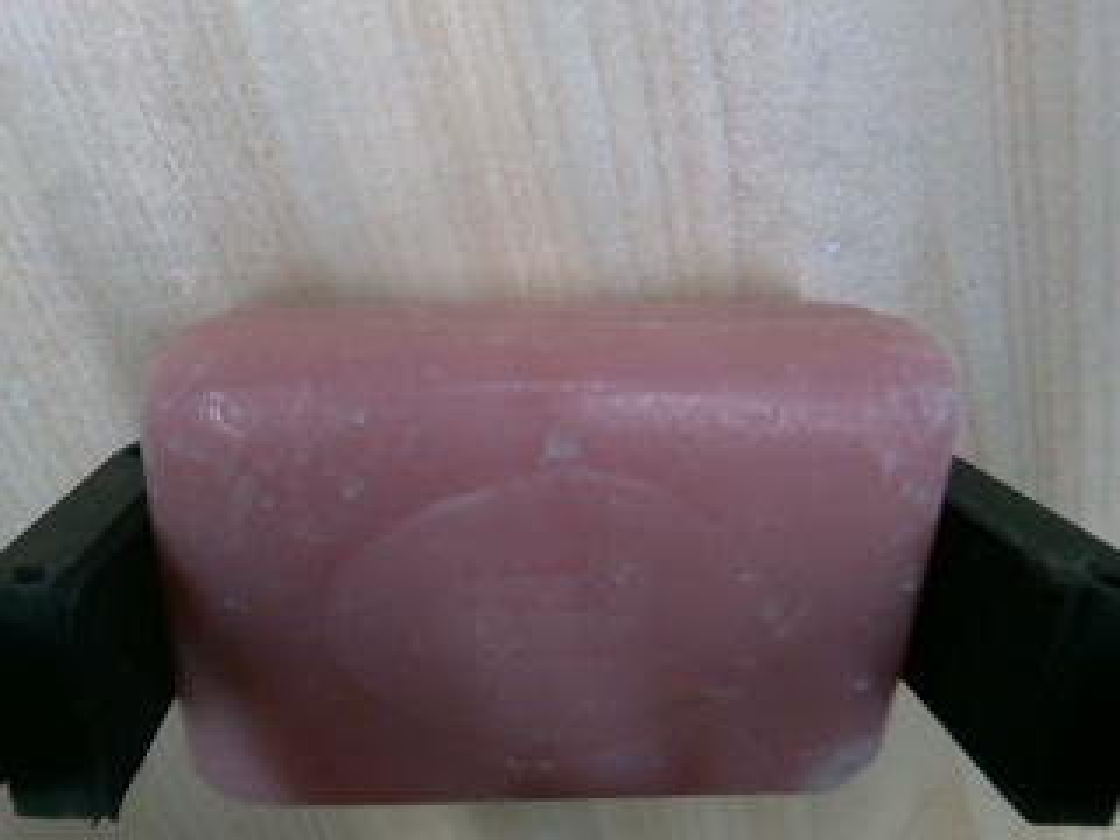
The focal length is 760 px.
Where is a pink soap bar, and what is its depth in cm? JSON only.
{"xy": [547, 526], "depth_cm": 6.8}
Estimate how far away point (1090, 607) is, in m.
0.061
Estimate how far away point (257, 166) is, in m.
0.085
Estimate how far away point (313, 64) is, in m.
0.082
